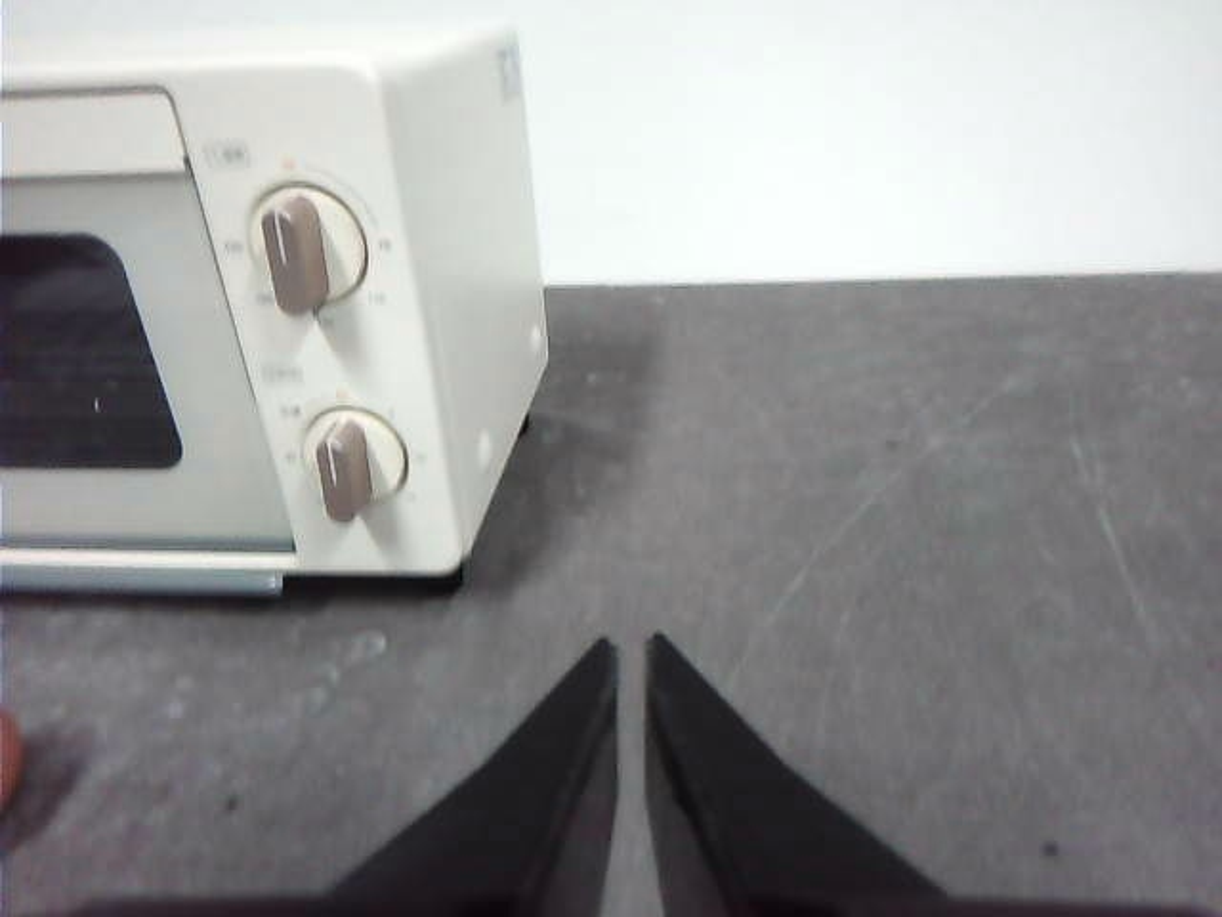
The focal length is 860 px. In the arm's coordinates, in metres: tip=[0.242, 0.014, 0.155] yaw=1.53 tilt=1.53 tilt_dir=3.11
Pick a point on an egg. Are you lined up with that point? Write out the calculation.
Egg: pixel (10, 740)
Going straight down, the gripper lands: below the picture
Gap right in the picture: about -0.200 m
Gap up in the picture: about 0.107 m
Picture right, in the arm's axes = (cos(yaw), sin(yaw)) = (cos(1.53), sin(1.53)) = (0.041, 0.999)
Picture up, in the arm's axes = (-sin(yaw), cos(yaw)) = (-0.999, 0.041)
Move = gap right * picture right + gap up * picture up = -0.200 * (0.041, 0.999) + 0.107 * (-0.999, 0.041) = (-0.115, -0.195) m
New position = tip + move = (0.242, 0.014) + (-0.115, -0.195) = (0.127, -0.181) m
Length of the move = sqrt((-0.115)^2 + (-0.195)^2) = 0.226 m
Lined up (within 0.02 m)? 0.226 >= 0.02, so no
